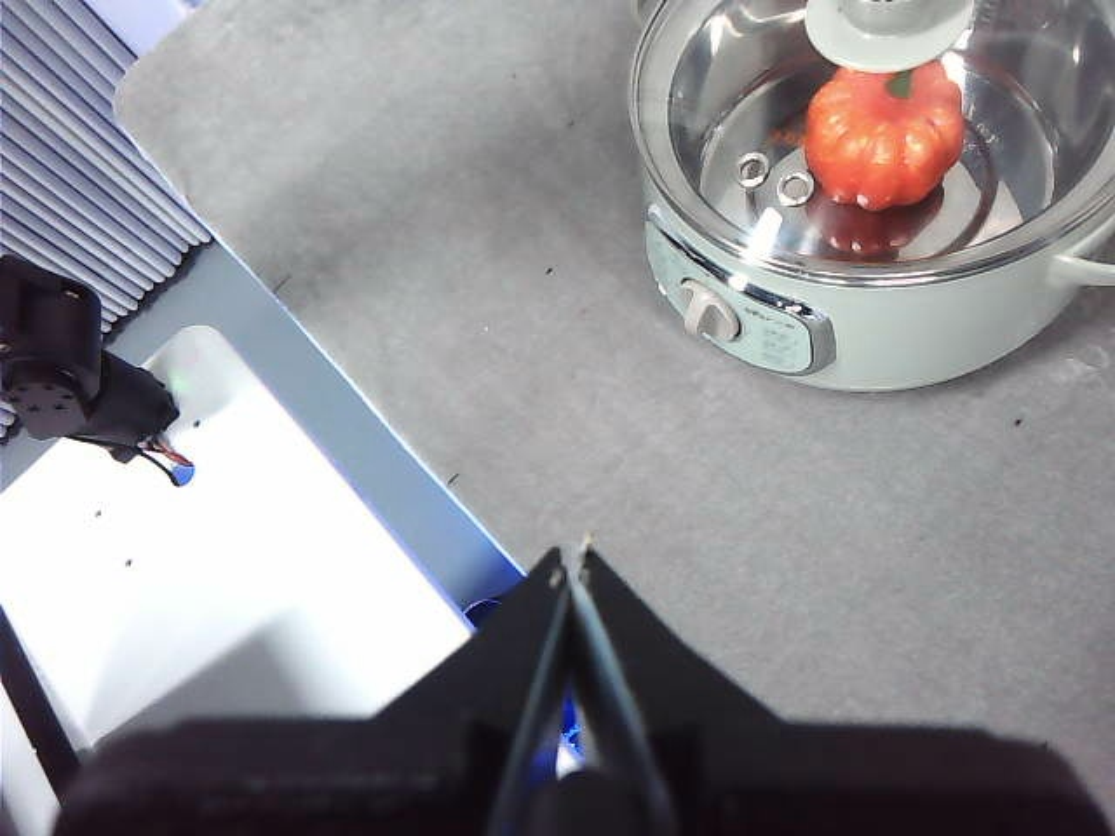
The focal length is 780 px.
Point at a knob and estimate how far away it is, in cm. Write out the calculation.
Pixel: (709, 317)
Endpoints: (685, 310), (732, 310)
Span in the image = 732 − 685 = 47 px
Actual span ≈ 2.4 cm
Distance = focal length × actual span ÷ span in the image = 780 × 2.4 ÷ 47 = 39.8 cm
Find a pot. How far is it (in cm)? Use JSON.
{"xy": [819, 291], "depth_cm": 35.0}
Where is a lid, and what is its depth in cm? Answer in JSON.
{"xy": [729, 70], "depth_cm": 45.9}
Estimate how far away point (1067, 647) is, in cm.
38.7
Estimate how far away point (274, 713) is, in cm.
46.8
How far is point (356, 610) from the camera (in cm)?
48.1
